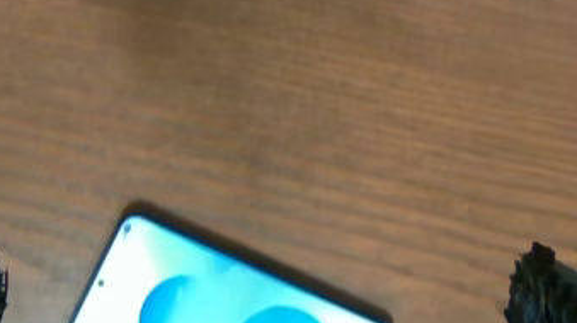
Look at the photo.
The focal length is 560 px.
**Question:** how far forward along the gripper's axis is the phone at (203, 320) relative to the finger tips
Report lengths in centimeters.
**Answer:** That'd be 12.7 cm.

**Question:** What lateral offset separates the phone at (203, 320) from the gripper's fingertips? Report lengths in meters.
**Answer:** My estimate is 0.025 m left.

